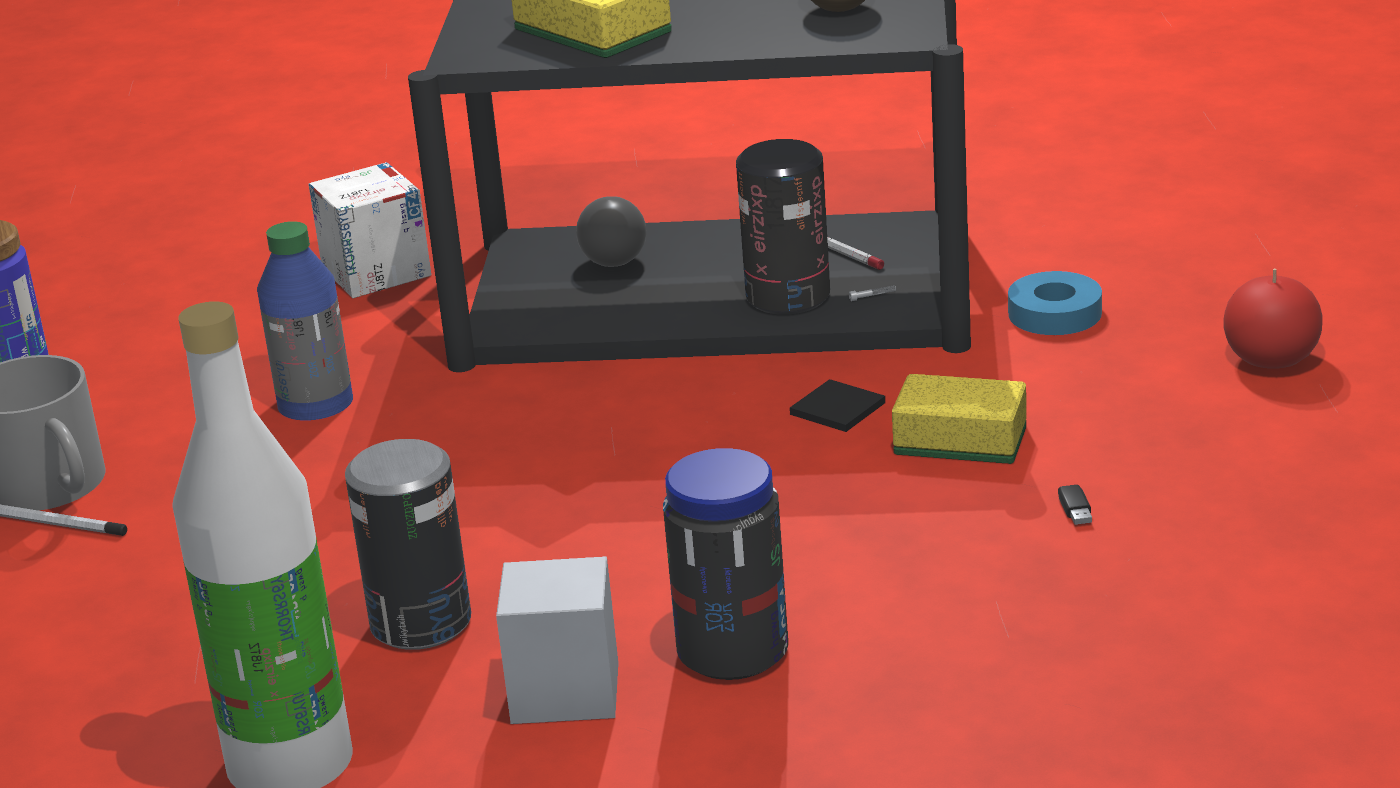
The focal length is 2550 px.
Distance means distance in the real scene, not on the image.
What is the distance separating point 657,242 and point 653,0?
0.283 m

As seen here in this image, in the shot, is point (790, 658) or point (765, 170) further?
point (765, 170)

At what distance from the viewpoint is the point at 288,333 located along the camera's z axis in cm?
187.2

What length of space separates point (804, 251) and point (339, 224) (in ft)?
1.274

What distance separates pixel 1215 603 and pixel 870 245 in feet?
1.819

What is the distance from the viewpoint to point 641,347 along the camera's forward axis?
1.949m

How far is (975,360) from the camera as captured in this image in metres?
1.912

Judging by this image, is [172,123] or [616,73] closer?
[616,73]

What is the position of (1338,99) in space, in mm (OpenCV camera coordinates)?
(574, -265, 2292)

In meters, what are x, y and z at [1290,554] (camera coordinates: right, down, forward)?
(0.382, 0.104, 1.649)

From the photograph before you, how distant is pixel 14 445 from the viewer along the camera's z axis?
70.58 inches

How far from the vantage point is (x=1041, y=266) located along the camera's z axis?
6.699ft

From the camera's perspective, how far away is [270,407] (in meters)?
1.929

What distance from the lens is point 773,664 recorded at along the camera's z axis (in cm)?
157.2

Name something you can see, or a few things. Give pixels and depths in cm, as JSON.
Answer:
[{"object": "mug", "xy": [48, 434], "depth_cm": 179.6}, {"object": "bottle", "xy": [255, 578], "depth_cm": 142.9}]

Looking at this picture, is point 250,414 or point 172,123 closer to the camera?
point 250,414

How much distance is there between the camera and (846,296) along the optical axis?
6.517 feet

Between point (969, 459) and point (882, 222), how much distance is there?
0.371m
